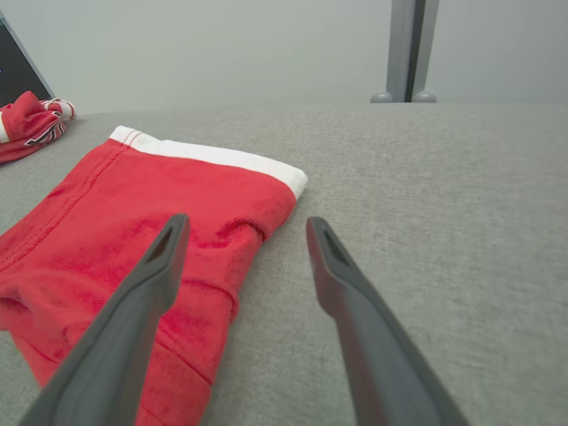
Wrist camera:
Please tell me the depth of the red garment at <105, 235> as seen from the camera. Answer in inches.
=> 5.9 in
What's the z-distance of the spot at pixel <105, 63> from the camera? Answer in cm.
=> 69.7 cm
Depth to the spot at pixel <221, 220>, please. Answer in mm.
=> 149 mm
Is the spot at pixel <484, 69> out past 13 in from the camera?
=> yes
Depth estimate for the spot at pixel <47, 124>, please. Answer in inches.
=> 13.5 in
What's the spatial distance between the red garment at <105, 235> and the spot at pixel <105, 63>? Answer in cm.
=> 76.4 cm
